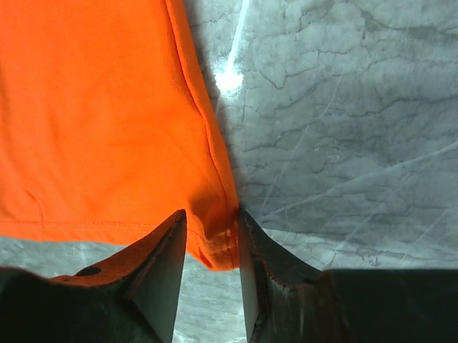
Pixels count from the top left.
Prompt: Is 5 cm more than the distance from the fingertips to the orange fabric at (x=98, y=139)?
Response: No.

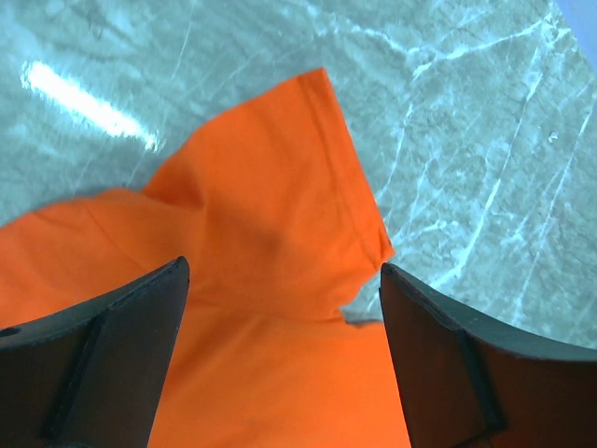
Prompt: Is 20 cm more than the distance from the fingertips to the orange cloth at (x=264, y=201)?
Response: Yes.

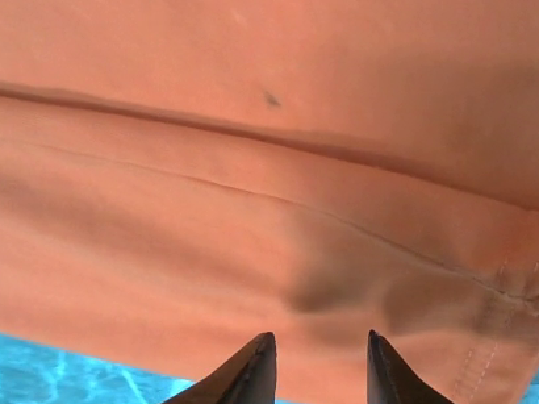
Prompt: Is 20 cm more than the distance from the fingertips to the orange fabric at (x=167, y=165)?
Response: Yes.

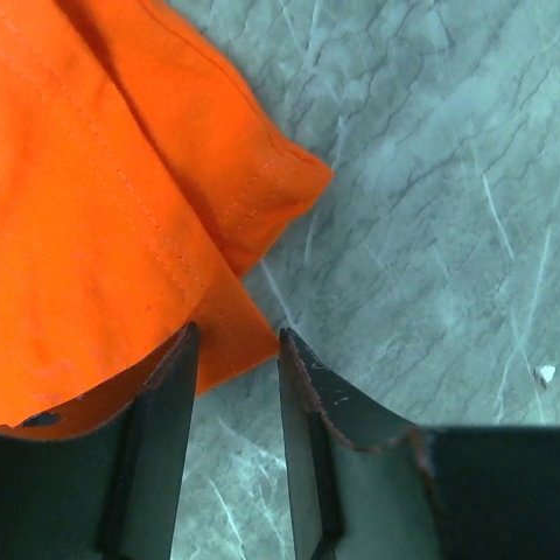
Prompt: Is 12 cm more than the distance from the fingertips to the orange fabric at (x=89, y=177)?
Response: Yes.

